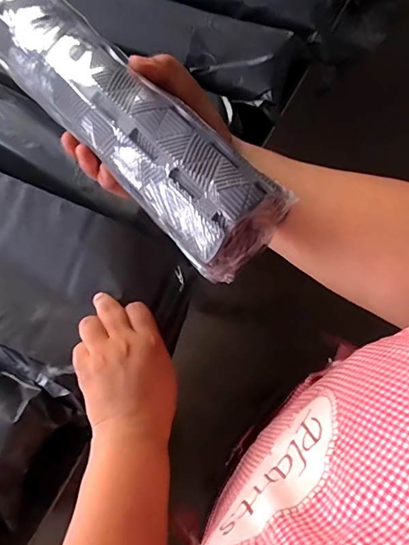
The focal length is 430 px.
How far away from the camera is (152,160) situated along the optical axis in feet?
0.993

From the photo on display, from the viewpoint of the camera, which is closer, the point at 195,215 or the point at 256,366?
the point at 195,215

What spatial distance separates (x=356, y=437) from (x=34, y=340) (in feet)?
1.021

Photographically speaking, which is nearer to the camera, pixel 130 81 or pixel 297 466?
pixel 297 466

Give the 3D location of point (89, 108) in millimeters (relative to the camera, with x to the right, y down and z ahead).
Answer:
(-81, -116, 329)

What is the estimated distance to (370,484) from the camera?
0.205 m

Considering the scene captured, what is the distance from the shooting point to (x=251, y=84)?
1.688 feet

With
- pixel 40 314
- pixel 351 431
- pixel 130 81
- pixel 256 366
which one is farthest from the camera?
pixel 256 366

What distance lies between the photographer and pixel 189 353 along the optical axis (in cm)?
124.9

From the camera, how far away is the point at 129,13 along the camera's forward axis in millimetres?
534

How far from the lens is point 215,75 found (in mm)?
521

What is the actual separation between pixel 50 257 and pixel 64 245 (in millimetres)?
18

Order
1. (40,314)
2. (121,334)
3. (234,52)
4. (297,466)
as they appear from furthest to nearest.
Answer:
(234,52)
(40,314)
(121,334)
(297,466)

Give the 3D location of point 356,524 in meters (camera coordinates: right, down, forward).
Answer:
(0.074, 0.122, 0.193)

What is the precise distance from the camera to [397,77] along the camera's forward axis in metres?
1.405

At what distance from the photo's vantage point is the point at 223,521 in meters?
0.276

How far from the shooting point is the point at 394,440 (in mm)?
213

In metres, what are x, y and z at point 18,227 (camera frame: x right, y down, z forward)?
(-0.186, -0.043, 0.455)

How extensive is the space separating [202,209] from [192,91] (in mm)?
126

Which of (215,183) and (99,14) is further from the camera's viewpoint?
(99,14)

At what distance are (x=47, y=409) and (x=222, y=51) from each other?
44.0 cm

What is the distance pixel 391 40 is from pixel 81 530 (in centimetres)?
151.8

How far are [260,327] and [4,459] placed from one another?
2.946ft
